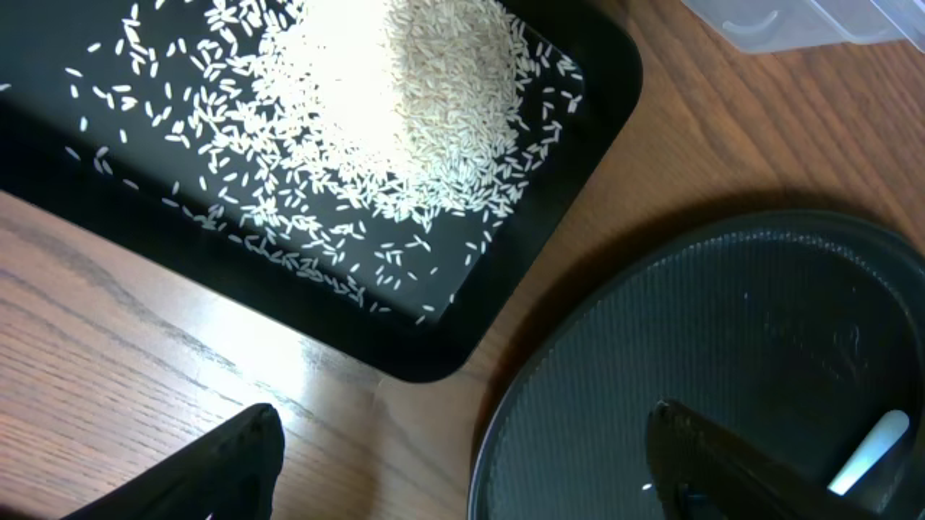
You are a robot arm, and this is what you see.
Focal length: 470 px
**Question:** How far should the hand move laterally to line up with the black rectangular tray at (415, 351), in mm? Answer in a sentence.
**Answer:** My estimate is 26 millimetres to the left.

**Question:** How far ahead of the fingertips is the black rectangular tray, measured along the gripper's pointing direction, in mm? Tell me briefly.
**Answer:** Something like 132 millimetres.

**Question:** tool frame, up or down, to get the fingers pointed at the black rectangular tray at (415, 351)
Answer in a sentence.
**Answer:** Shift down.

